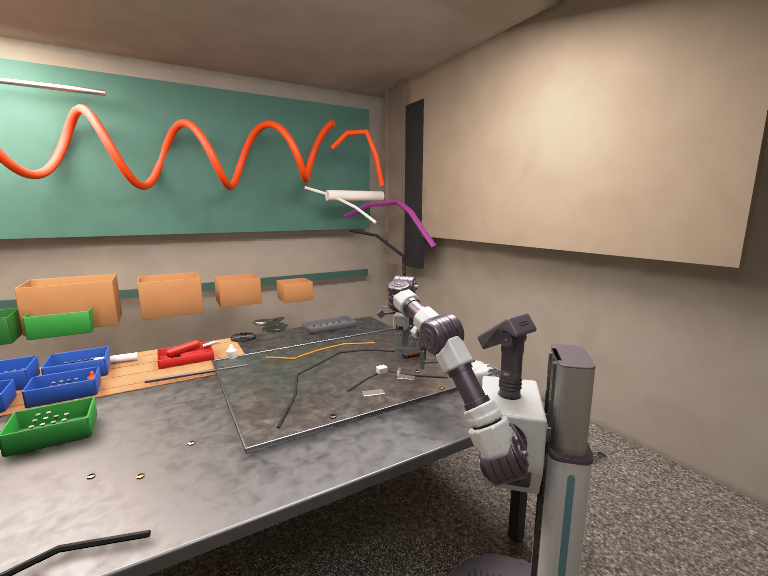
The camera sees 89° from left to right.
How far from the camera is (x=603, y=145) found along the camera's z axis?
7.838 ft

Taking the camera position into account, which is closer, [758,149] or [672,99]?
[758,149]

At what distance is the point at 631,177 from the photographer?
2.268 meters

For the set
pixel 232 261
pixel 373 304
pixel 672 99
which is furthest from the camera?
pixel 373 304

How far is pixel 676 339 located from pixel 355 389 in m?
2.018

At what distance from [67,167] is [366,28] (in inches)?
105.80

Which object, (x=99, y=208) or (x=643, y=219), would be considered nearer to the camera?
(x=643, y=219)

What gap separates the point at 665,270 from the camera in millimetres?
2414

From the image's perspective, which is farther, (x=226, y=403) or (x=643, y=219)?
(x=643, y=219)

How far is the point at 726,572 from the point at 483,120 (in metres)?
3.110

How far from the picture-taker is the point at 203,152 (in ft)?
12.186

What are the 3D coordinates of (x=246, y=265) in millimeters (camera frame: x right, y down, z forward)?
(-1503, -246, 4260)

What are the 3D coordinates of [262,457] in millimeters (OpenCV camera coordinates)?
(-430, 600, 1380)

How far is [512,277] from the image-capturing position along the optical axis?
3474 mm

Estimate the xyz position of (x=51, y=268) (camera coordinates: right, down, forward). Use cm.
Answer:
(-292.9, -17.2, 343.4)

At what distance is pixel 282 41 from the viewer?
123.16 inches

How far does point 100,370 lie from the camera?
2.014 m

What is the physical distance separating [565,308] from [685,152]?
134.3cm

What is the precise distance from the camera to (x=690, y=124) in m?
1.998

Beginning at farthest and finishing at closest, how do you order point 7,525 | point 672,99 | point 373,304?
point 373,304 > point 672,99 > point 7,525

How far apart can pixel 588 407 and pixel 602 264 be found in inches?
80.57

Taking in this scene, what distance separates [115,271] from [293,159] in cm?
203.6

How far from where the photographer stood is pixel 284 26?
2.871 m
